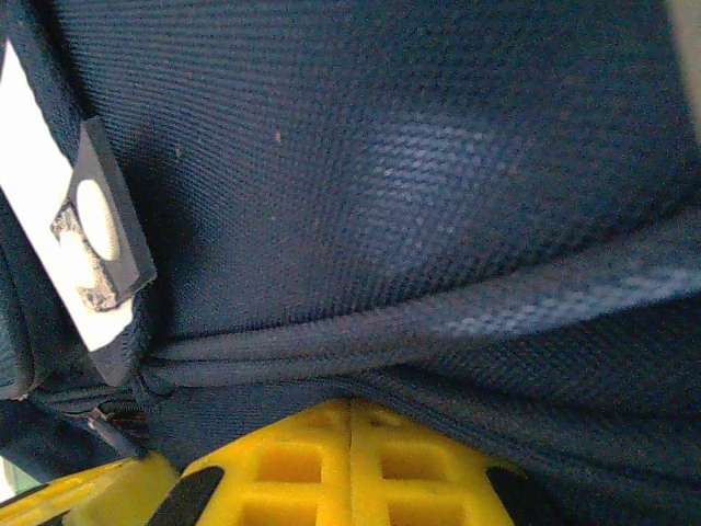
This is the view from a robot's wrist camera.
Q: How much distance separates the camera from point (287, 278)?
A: 7.4cm
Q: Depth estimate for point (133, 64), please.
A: 7.5cm
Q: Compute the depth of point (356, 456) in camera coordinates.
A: 6.8cm
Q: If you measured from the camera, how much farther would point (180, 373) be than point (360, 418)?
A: 2.1cm
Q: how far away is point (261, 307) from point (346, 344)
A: 2.1cm
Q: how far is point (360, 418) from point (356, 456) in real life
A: 1.1cm
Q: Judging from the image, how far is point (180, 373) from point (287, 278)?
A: 4.5cm
